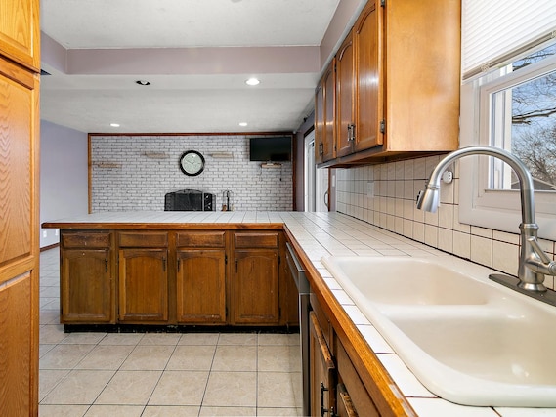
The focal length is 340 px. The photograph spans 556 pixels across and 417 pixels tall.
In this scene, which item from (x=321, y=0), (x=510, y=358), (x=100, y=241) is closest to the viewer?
(x=510, y=358)

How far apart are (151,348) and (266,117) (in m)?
4.00

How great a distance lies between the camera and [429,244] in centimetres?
162

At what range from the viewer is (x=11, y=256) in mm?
1272

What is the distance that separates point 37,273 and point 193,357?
1196 millimetres

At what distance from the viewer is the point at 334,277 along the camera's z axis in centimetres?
108

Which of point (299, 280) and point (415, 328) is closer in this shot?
point (415, 328)

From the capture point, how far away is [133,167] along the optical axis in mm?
7021

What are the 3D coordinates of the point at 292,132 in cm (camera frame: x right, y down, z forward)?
(29, -152, 689)

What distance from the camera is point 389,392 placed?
51 centimetres

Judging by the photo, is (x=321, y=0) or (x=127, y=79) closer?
(x=321, y=0)

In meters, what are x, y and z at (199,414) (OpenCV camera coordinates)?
(-0.39, 1.03, 1.71)

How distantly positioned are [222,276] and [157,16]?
1.90 meters

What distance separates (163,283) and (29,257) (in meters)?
1.29

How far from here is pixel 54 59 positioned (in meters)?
2.72

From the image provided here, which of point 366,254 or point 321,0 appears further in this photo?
point 321,0

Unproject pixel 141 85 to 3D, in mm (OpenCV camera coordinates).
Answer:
(-1269, -1141, 3181)

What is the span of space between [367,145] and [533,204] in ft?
2.62

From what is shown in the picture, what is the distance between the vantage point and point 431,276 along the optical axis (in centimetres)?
129

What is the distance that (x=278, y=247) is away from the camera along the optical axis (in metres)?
2.63

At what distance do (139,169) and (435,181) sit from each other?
699 cm

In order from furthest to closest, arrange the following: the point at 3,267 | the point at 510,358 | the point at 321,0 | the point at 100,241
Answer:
1. the point at 100,241
2. the point at 321,0
3. the point at 3,267
4. the point at 510,358

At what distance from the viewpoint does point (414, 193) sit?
1781 mm
